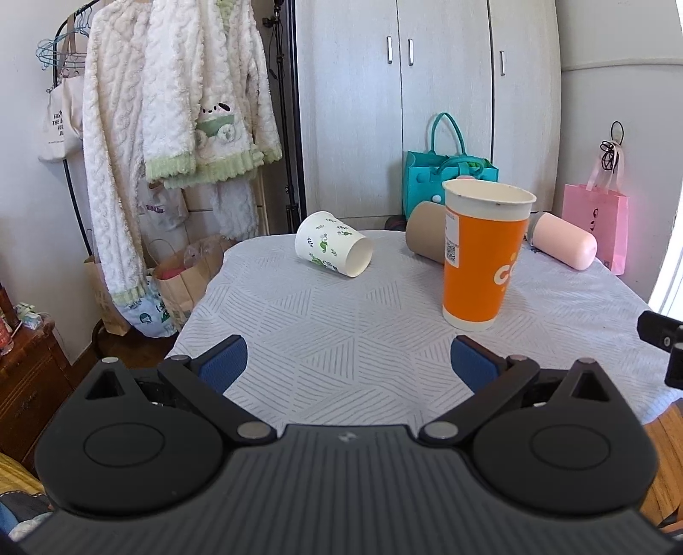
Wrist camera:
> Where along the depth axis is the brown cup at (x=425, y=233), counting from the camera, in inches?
15.8 inches
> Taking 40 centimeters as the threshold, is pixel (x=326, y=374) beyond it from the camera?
no
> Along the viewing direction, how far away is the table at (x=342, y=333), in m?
0.299 meters
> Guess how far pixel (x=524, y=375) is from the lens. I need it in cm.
8.0 centimeters
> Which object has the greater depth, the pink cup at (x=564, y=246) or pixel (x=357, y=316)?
the pink cup at (x=564, y=246)
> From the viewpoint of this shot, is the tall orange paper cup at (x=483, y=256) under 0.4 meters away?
yes
